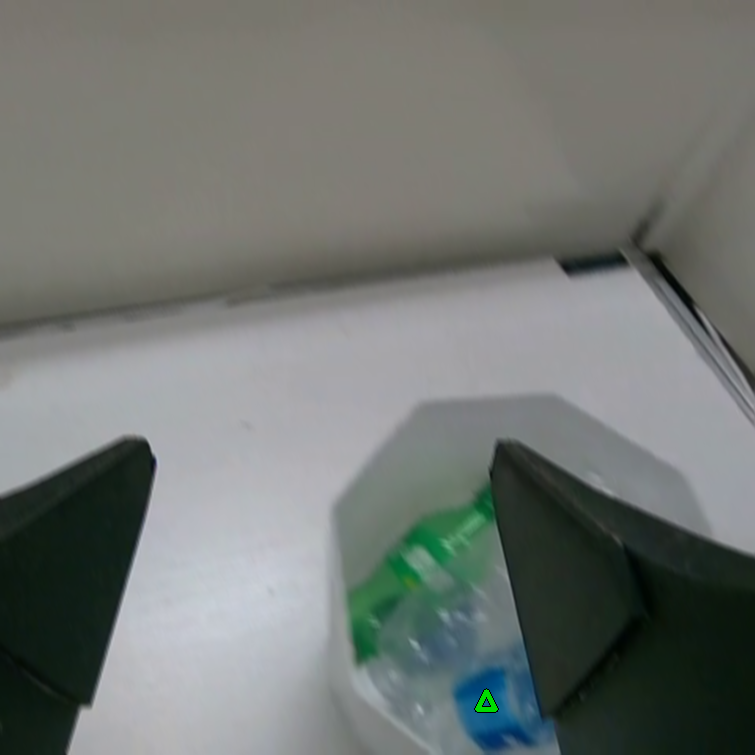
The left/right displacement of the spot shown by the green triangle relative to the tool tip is 0.092 meters to the right.
